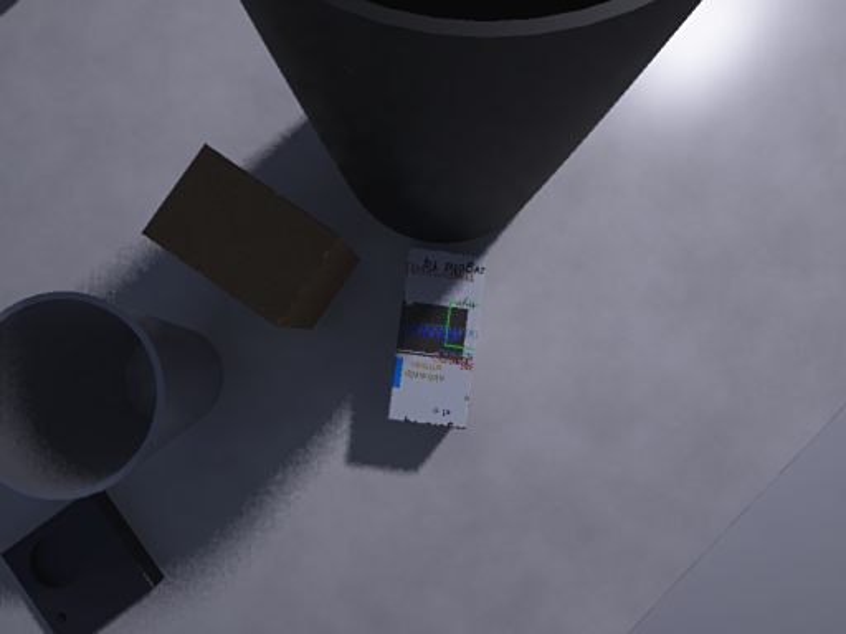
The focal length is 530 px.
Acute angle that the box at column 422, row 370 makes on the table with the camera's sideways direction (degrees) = 83 degrees
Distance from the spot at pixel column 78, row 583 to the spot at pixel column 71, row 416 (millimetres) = 101 mm
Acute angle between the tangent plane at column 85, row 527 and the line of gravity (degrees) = 90 degrees
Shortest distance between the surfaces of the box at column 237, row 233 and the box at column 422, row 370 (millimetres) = 29 mm
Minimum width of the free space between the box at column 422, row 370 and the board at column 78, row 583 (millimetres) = 158 mm
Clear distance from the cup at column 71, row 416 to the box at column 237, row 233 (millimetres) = 28 mm
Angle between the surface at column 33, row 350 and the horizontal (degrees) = 82 degrees
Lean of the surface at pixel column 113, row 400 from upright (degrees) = 8 degrees
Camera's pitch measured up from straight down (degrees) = 2 degrees
